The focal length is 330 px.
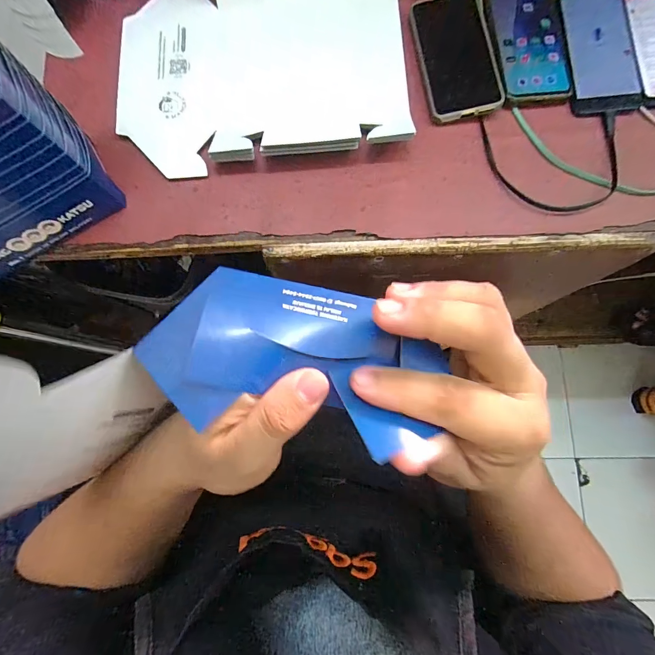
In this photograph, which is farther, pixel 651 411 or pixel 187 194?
pixel 651 411

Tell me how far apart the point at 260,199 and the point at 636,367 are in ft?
4.323

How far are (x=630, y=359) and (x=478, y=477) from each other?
1.314m

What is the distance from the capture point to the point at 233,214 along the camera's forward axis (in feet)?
1.272

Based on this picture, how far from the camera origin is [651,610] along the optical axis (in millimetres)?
1072

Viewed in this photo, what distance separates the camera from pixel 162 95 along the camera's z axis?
1.369ft

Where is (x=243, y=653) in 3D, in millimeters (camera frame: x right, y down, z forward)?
(-53, 207, 204)

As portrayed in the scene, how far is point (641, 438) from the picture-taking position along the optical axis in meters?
1.087

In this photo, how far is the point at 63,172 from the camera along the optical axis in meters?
0.328

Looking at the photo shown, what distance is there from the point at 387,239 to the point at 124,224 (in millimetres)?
309

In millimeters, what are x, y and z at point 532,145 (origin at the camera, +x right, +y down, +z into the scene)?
(230, -203, 382)

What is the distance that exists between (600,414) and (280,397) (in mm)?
1520

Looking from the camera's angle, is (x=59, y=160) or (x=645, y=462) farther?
(x=645, y=462)

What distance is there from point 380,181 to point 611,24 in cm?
33.2

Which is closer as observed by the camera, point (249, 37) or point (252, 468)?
point (252, 468)

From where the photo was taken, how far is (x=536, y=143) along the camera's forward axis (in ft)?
1.247

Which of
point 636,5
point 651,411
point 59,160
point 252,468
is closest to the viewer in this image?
point 252,468

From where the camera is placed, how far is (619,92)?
387 mm

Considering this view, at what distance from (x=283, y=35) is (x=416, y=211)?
0.327 metres

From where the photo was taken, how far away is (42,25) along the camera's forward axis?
32.1 cm

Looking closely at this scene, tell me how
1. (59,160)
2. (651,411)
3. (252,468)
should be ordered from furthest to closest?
(651,411) → (59,160) → (252,468)

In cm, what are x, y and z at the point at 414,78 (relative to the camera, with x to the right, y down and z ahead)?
(10.2, -28.9, 40.1)

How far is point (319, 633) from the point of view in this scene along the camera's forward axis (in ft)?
0.728
